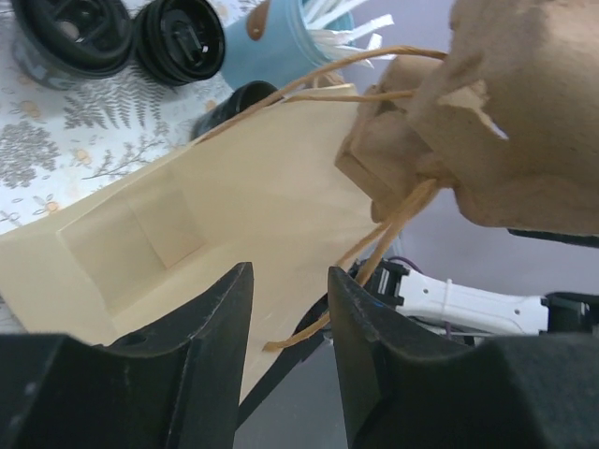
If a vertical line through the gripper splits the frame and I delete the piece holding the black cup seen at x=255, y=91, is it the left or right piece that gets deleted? left
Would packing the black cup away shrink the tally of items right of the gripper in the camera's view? no
